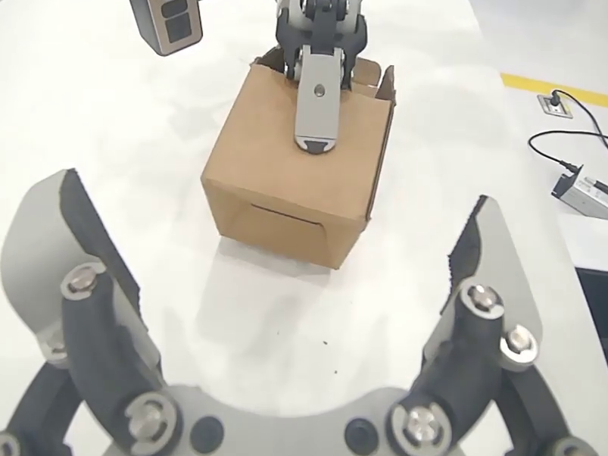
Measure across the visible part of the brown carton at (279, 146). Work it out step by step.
Real size ≈ 8.2 cm
Opposite edges: (220, 132), (379, 171)
Size in the image = sqrt((379 - 220)^2 + (171 - 132)^2) = 164 px
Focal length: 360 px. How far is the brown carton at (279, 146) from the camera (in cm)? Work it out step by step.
Distance = focal length * real size / size in the image = 360 * 8.2 / 164 = 18.0 cm
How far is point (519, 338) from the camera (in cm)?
7.6
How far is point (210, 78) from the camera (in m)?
0.355
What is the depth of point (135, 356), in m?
0.069
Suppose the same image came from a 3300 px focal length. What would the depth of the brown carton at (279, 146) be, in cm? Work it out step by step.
Distance = focal length * real size / size in the image = 3300 * 8.2 / 164 = 165.0 cm
